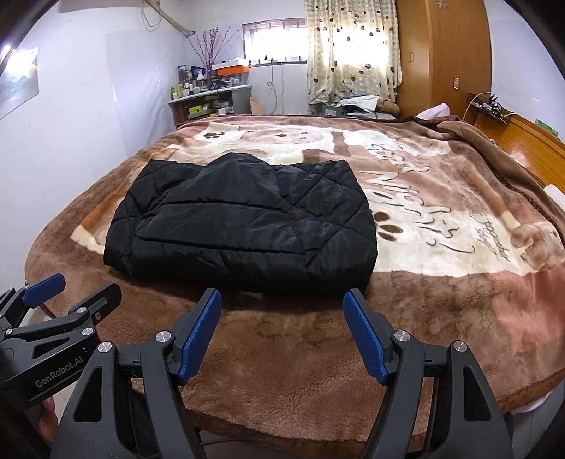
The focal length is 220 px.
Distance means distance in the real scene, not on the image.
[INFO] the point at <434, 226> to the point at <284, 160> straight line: 511 millimeters
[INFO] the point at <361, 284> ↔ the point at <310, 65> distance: 2020 millimeters
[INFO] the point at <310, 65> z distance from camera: 1478 millimeters
